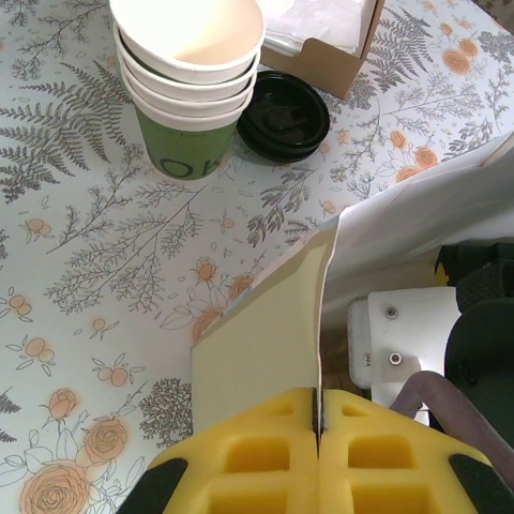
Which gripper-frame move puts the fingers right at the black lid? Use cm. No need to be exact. Left: 3 cm, then up: 1 cm, then forward: 35 cm
